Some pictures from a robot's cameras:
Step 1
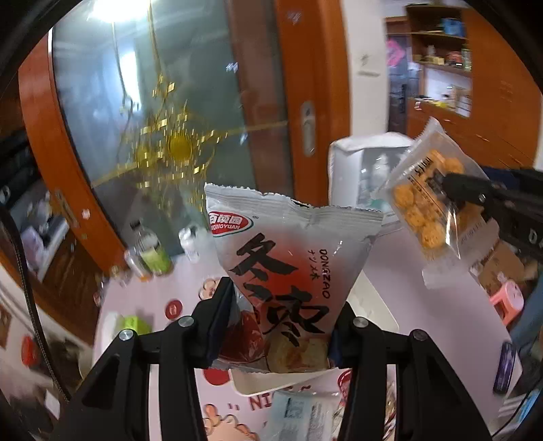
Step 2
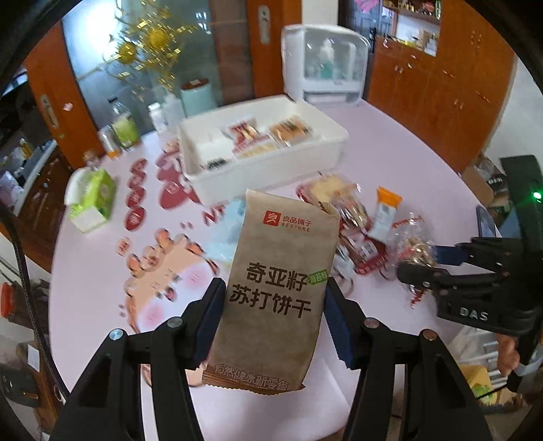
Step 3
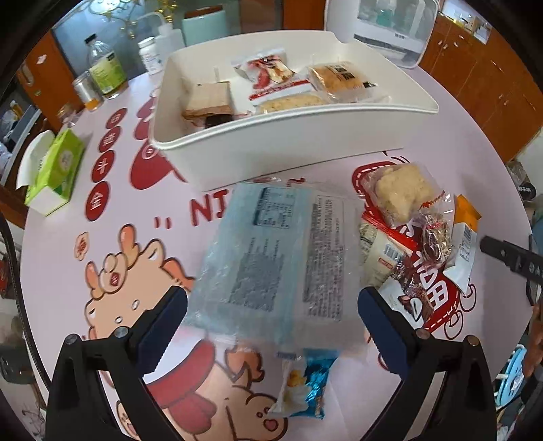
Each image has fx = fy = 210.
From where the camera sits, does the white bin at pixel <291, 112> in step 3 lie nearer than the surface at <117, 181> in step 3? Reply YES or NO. YES
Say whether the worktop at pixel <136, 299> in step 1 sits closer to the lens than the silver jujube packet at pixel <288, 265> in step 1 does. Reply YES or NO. NO
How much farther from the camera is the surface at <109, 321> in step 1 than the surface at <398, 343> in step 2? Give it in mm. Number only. 281
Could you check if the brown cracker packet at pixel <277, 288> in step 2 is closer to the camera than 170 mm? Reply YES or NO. YES
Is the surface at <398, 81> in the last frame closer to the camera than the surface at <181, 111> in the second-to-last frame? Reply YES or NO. YES
